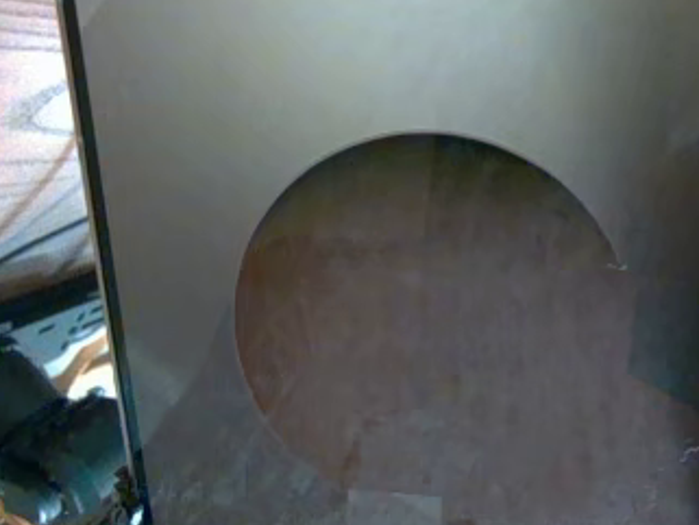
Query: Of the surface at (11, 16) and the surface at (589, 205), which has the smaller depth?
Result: The surface at (589, 205) sits closer.
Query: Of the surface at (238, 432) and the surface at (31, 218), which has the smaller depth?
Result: The surface at (238, 432) sits closer.
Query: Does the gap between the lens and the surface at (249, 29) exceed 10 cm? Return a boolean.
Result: False
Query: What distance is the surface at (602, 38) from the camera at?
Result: Looks like 7.3 cm.
